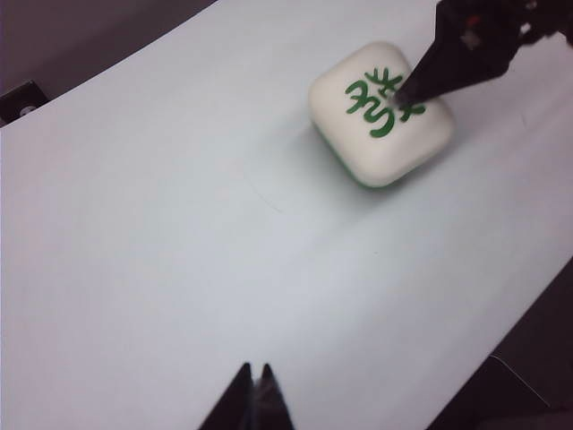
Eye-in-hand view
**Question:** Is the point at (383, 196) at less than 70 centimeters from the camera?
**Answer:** Yes

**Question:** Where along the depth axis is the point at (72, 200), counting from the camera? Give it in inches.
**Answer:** I'd estimate 14.4 inches.

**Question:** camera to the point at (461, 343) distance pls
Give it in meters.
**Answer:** Its depth is about 0.321 meters.

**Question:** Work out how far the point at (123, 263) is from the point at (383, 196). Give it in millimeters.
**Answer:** Around 234 millimeters, point to point.

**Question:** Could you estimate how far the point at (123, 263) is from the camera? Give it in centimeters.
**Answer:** About 34.2 centimeters from the camera.

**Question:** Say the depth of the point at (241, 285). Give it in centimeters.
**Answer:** Its depth is about 33.6 centimeters.

